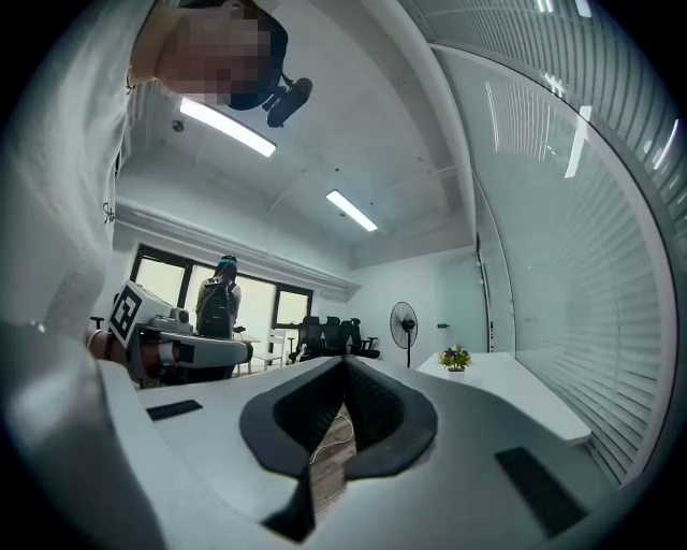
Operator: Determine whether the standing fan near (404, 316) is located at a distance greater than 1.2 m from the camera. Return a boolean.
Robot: True
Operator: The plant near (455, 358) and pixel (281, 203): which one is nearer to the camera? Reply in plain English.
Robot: Going with the plant near (455, 358).
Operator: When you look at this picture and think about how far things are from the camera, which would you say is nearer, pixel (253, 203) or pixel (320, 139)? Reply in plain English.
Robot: Pixel (320, 139) is in front.
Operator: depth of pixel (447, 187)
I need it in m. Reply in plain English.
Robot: Roughly 2.58 m from the viewpoint.
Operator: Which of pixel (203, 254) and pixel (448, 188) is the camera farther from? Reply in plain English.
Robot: Pixel (448, 188) lies farther out.
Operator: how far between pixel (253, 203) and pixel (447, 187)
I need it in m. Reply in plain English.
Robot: About 3.66 m.
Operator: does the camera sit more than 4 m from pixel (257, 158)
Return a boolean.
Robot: False
